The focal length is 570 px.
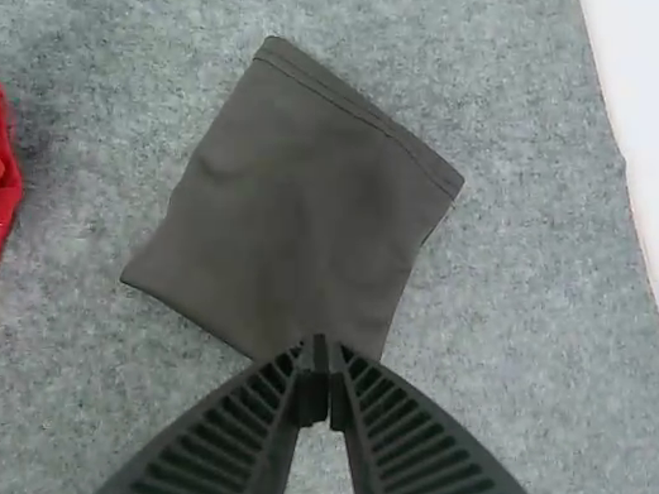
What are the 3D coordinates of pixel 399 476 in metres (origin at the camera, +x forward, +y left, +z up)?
(0.089, -0.011, -0.036)

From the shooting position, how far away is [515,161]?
16.40 inches

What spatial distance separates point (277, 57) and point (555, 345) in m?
0.273

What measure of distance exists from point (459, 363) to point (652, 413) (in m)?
0.169

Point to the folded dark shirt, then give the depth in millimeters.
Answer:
[294, 209], 334 millimeters

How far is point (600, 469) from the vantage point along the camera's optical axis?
0.392m

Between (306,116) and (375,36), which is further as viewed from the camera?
(375,36)

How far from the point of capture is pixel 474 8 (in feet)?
1.408

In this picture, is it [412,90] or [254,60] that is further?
[412,90]

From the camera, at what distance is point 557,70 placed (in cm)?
44.4

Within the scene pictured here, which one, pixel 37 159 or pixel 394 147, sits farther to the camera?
pixel 394 147

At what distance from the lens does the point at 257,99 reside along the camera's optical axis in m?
0.341

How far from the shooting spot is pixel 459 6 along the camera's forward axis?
1.394 feet

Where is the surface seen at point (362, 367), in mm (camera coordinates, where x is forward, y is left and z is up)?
(123, -7, -26)

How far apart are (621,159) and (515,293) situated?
15.4cm

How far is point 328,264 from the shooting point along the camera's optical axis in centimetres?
33.3

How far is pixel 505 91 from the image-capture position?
42.5cm

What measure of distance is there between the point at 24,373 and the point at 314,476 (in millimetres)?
165
